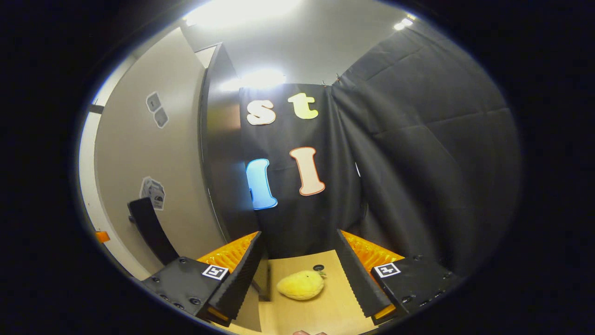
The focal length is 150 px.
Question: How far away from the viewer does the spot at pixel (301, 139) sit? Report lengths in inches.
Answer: Approx. 34.9in

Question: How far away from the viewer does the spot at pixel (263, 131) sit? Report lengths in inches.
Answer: Approx. 32.3in

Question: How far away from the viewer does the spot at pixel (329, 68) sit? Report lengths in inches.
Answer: Approx. 39.6in

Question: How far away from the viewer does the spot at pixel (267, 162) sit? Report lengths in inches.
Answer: Approx. 30.2in

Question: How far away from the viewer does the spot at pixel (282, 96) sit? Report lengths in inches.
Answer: Approx. 36.5in

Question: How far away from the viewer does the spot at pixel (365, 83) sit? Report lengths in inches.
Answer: Approx. 26.6in

